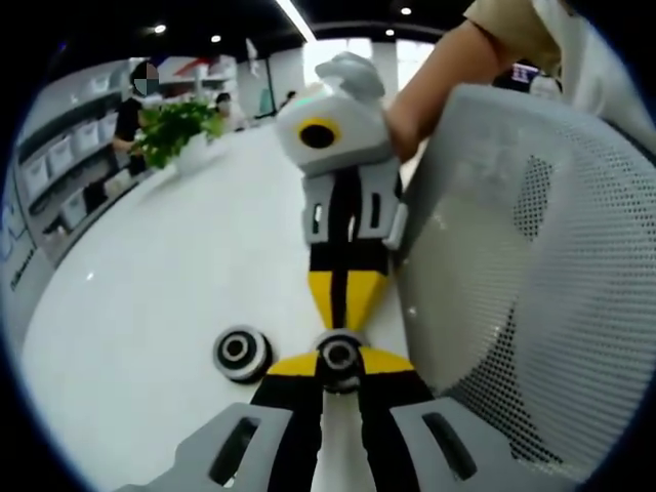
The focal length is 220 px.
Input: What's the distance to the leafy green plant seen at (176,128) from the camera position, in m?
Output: about 0.46 m
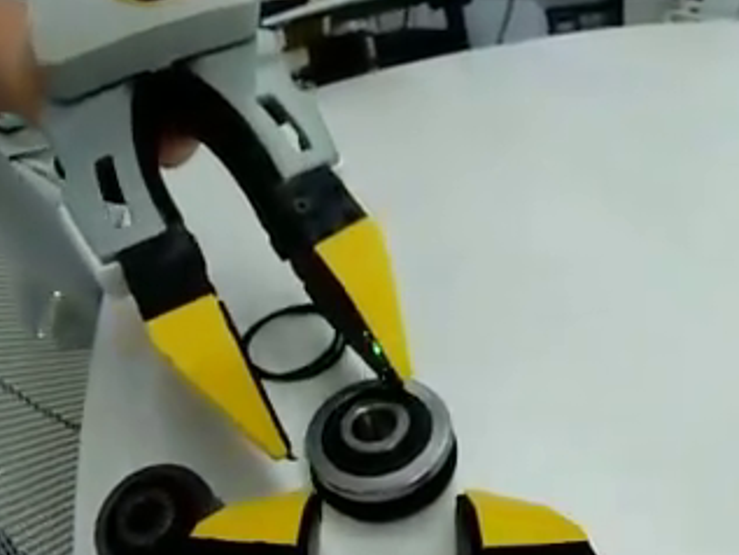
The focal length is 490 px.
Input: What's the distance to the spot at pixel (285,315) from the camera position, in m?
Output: about 0.21 m
